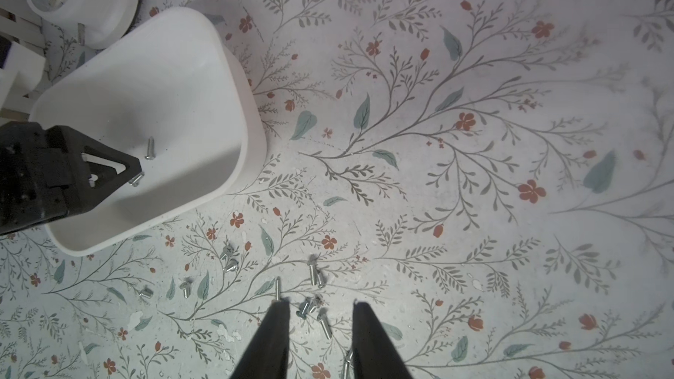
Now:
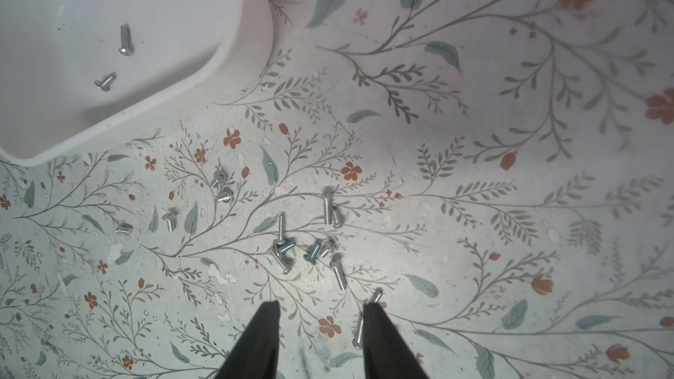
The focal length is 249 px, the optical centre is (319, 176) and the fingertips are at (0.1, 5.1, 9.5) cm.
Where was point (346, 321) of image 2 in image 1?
[334, 366]
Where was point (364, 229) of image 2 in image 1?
[342, 287]
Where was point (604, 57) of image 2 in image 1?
[487, 160]
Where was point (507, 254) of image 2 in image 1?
[448, 301]
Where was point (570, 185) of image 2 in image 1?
[482, 247]
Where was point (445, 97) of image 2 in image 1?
[390, 187]
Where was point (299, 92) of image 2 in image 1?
[287, 184]
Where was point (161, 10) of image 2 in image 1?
[180, 127]
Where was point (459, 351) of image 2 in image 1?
out of view
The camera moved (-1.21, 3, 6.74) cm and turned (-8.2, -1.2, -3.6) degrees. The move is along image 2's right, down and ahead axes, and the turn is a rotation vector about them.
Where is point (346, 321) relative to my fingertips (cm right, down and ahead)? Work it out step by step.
In image 1: (334, 366)
Lens distortion: small
Corrected for the turn = (334, 366) rotated by (8.2, 1.2, 3.6) degrees = (328, 316)
Parallax in x = 328 - 346 = -18 px
Pixels from centre = 328 - 319 = 9 px
Depth = (focal length × move right - pixels from centre × move ahead) / parallax = (249 × (-1.21) - 9 × 6.74) / (-18) = (-301.29 - 60.66) / (-18) = -361.95 / (-18) = 20.1 cm
Right of the camera ≈ 2.2 cm
Down from the camera ≈ 11.0 cm
From the fingertips = (right, down, depth) - fingertips = (2.2, 11.0, 20.1) - (0.1, 5.1, 9.5) = (2.1, 5.9, 10.6) cm
Is that point where the fingertips would close? no
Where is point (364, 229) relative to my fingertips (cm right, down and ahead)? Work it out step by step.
In image 1: (342, 287)
Lens distortion: small
Corrected for the turn = (342, 287) rotated by (8.2, 1.2, 3.6) degrees = (340, 248)
Parallax in x = 340 - 364 = -24 px
Pixels from centre = 340 - 319 = 21 px
Depth = (focal length × move right - pixels from centre × move ahead) / parallax = (249 × (-1.21) - 21 × 6.74) / (-24) = (-301.29 - 141.54) / (-24) = -442.83 / (-24) = 18.5 cm
Right of the camera ≈ 3.3 cm
Down from the camera ≈ 3.7 cm
From the fingertips = (right, down, depth) - fingertips = (3.3, 3.7, 18.5) - (0.1, 5.1, 9.5) = (3.2, -1.4, 9.0) cm
Is that point where the fingertips would close? no
